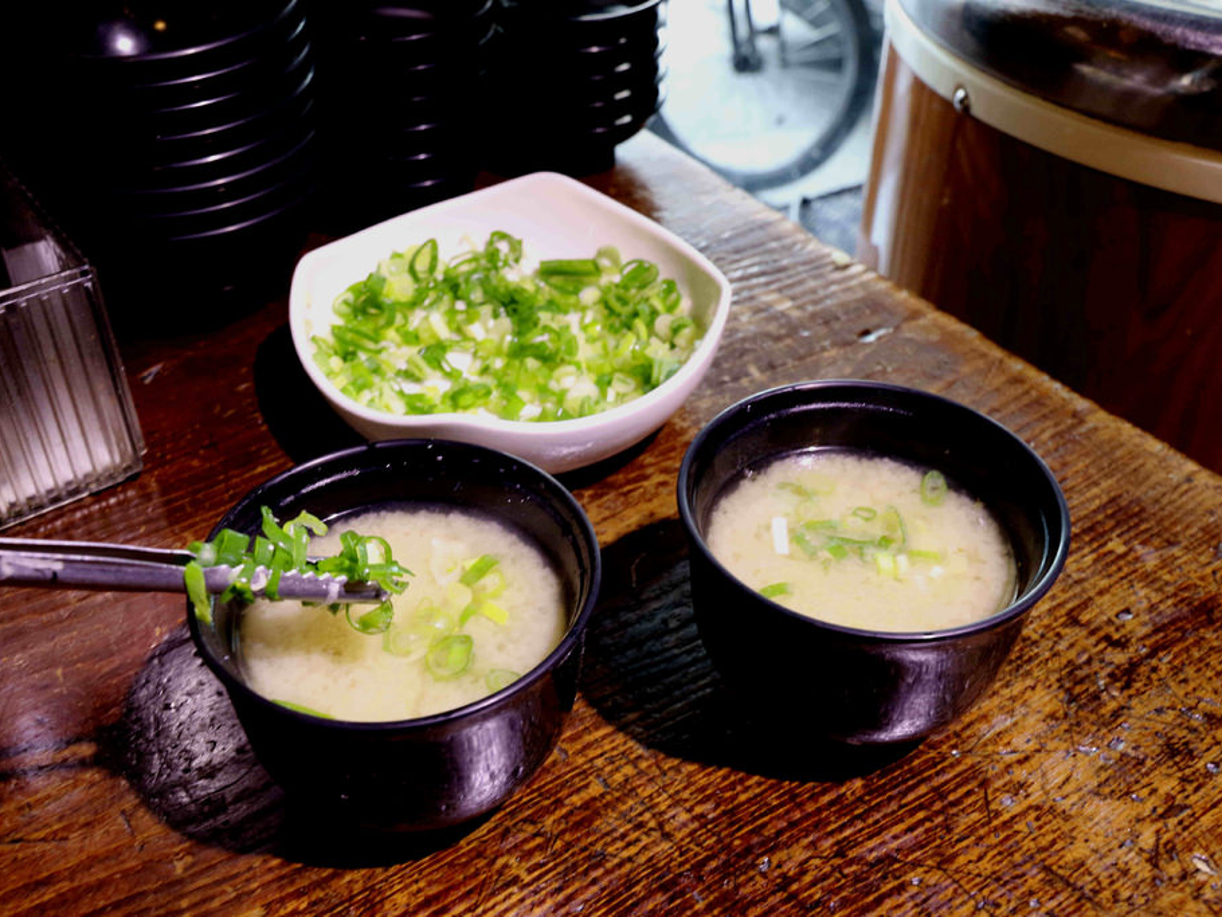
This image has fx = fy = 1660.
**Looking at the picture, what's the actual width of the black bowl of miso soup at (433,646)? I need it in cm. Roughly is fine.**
Best guess: 11 cm.

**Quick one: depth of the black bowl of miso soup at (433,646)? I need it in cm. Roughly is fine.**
44 cm from the camera.

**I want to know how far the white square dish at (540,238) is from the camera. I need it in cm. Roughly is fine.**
Around 64 cm.

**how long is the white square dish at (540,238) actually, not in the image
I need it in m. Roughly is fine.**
About 0.16 m.

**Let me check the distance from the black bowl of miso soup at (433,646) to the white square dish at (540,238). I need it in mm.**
Just about 241 mm.

